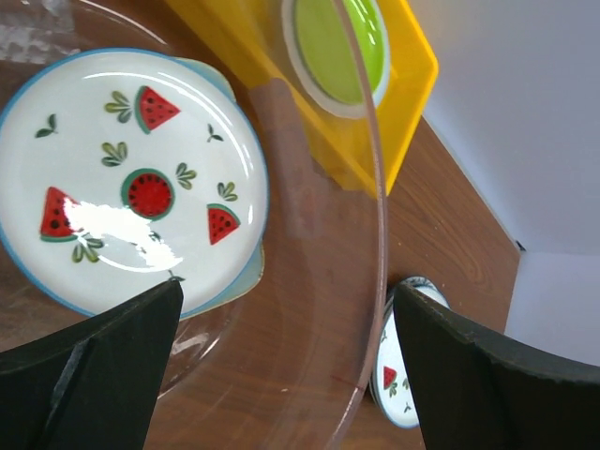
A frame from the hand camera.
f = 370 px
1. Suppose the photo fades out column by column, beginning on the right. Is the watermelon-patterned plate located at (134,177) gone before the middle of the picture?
no
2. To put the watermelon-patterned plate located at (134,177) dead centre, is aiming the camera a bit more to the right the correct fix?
no
